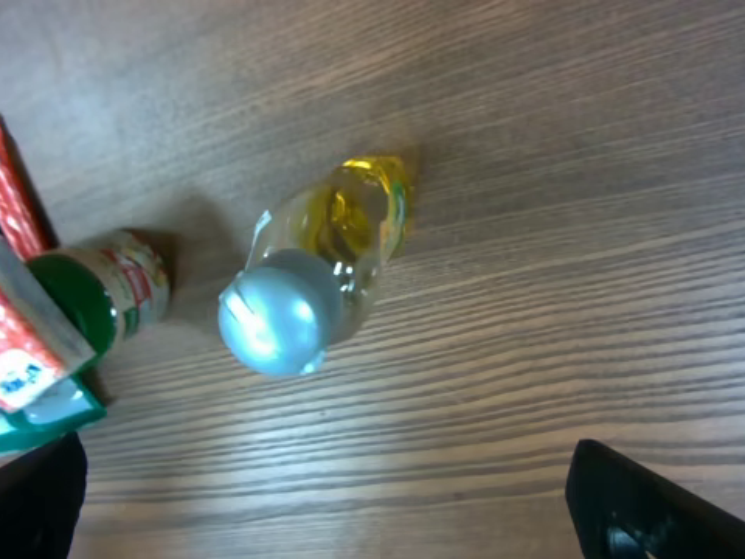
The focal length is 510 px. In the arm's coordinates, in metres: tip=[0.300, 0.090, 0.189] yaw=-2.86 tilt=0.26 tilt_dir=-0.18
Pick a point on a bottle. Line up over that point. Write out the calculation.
Bottle: at (297, 300)
Spot straight below the gripper: (410, 233)
Gap right in the image ≈ -0.016 m
Gap up in the image ≈ 0.018 m, after correcting for the viewing angle (in raw pixels, the point is below the landing spot)
Image right, in the arm's axes = (cos(yaw), sin(yaw)) = (cos(-2.86), sin(-2.86)) = (-0.961, -0.278)
Image up, in the arm's axes = (-sin(yaw), cos(yaw)) = (0.278, -0.961)
Move = gap right × image right + gap up × image up = -0.016 × (-0.961, -0.278) + 0.018 × (0.278, -0.961) = (0.020, -0.013) m
Target = tip + move = (0.300, 0.090) + (0.020, -0.013) = (0.320, 0.077) m
Distance to move = √(0.020² + (-0.013)²) = 0.024 m
Lined up before the move (within 0.02 m)? 0.024 ≥ 0.02, so no
